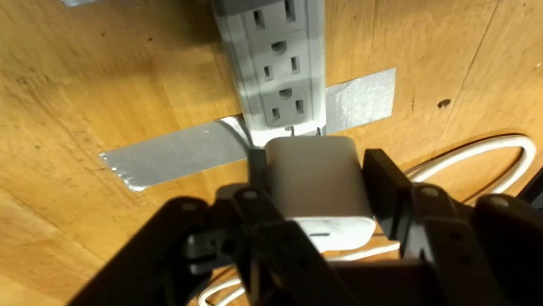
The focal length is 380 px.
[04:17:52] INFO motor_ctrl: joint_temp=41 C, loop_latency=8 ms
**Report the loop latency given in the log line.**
8 ms

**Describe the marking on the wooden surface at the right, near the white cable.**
A small dark knot

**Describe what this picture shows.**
A black gripper holds a white power adapter by a power strip that is taped to a wooden surface with silver tape, with a white cable nearby.

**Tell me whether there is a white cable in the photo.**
Yes, there is.

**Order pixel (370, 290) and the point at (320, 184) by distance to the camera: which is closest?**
pixel (370, 290)

